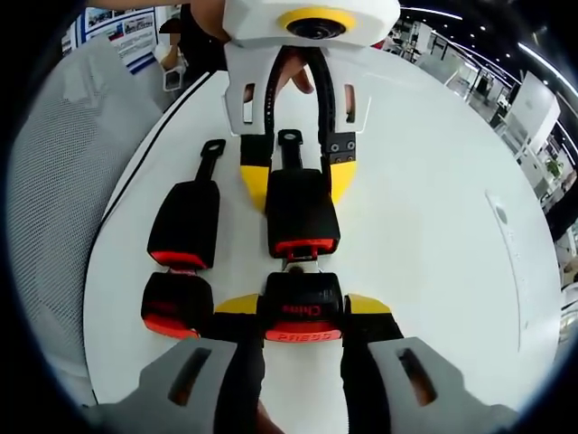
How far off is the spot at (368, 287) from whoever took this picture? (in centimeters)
13.9 centimeters
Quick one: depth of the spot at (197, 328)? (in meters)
0.089 meters
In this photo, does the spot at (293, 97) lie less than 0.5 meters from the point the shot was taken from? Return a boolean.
true
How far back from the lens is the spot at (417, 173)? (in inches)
8.5 inches
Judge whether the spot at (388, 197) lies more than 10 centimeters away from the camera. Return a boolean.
true
